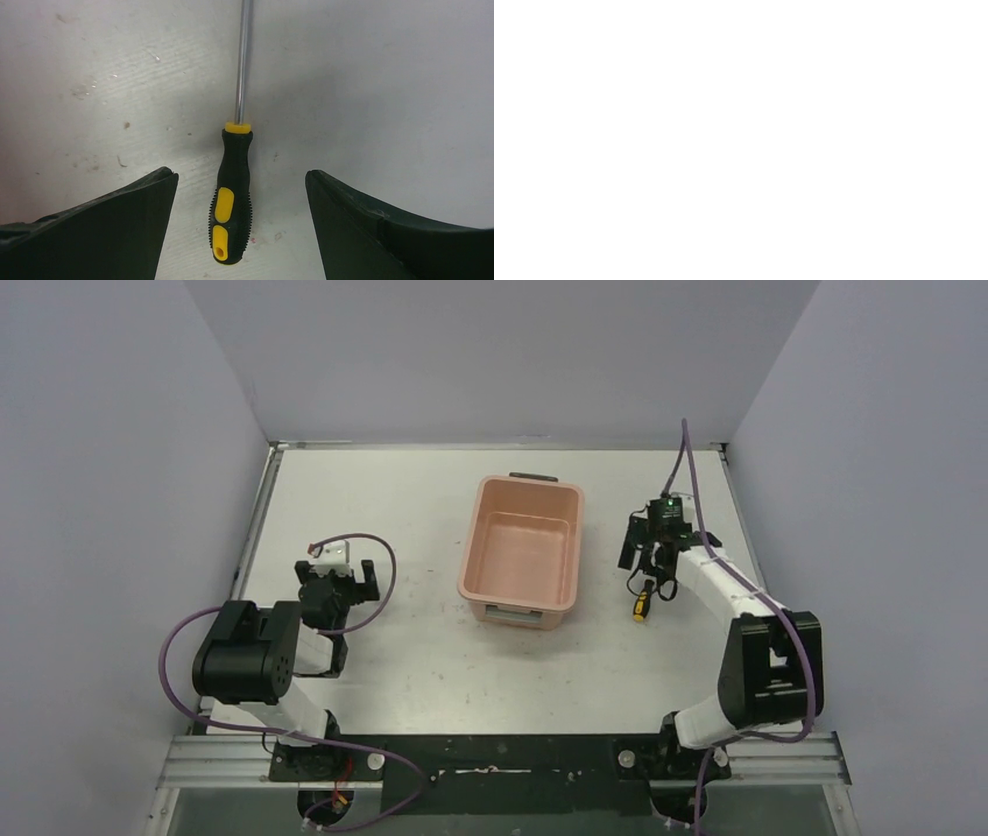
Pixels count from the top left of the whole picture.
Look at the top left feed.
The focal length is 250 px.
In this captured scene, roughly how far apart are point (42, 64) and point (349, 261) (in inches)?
7.70

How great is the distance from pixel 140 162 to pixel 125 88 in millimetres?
52

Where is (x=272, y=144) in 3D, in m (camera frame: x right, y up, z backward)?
(0.019, -0.003, -0.177)

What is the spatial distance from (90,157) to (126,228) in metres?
0.110

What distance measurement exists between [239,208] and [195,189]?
0.130 ft

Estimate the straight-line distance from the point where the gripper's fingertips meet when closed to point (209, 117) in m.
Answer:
0.044

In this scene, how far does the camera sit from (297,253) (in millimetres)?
209

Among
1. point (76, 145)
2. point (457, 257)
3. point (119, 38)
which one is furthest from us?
point (76, 145)

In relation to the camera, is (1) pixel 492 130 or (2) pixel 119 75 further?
(1) pixel 492 130

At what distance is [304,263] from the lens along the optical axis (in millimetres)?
213

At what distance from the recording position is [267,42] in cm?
15.6

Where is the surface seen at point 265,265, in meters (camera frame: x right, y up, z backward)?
(0.017, -0.105, -0.211)

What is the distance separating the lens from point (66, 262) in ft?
0.198

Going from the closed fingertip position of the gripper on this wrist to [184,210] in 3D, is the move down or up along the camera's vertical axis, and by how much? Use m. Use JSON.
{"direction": "down", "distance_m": 0.035}

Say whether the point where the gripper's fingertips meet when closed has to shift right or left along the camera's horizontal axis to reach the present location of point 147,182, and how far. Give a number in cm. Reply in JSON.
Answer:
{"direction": "left", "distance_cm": 4.0}

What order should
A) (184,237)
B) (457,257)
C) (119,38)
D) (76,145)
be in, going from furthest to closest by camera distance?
1. (184,237)
2. (76,145)
3. (119,38)
4. (457,257)

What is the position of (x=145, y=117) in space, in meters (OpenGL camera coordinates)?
(-0.066, 0.015, -0.167)

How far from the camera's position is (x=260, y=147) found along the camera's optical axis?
17.8 centimetres

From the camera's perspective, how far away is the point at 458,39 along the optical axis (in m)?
0.160

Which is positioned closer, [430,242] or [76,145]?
[430,242]

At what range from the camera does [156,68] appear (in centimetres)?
15.8

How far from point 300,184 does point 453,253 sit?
0.142 meters

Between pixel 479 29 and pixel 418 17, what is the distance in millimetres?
42

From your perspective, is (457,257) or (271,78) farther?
(271,78)

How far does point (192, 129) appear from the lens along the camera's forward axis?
0.562 feet

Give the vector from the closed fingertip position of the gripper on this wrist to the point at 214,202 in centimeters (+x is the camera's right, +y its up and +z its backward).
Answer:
(-1.7, -2.4, -1.9)

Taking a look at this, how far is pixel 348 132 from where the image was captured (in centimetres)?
17.7
